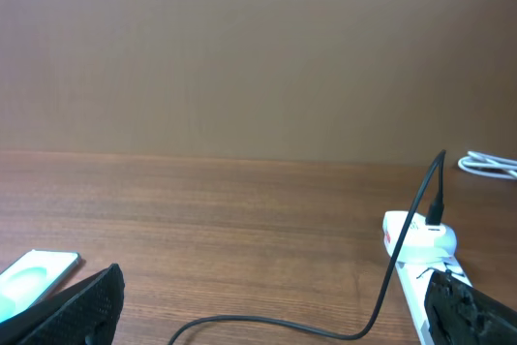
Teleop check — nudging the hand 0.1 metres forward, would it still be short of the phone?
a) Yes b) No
a
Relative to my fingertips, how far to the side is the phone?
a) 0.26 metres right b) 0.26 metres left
b
